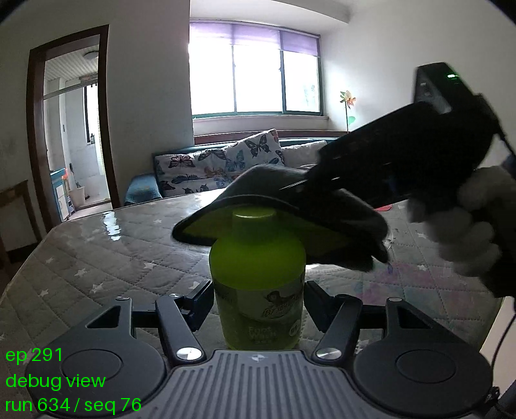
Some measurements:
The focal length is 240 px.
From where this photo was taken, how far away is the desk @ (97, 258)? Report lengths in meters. 0.330
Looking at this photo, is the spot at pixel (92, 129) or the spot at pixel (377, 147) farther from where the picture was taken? spot at pixel (92, 129)
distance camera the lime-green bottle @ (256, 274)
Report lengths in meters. 0.113
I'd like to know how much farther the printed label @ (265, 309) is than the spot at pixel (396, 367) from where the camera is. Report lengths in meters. 0.068
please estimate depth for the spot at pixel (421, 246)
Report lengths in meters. 0.321
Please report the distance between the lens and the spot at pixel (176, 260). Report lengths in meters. 0.325
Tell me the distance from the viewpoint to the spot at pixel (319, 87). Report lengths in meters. 2.912
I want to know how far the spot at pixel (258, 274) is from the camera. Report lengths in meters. 0.113
